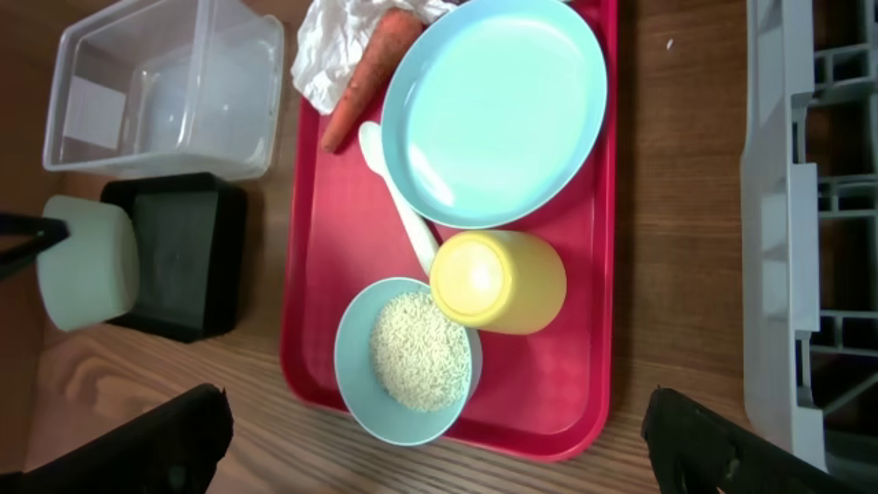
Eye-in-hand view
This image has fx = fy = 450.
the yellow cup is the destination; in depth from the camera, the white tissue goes closer
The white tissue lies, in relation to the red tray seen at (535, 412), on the left side of it in the image.
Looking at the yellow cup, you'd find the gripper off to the left in this shot.
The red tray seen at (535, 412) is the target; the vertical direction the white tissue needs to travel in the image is down.
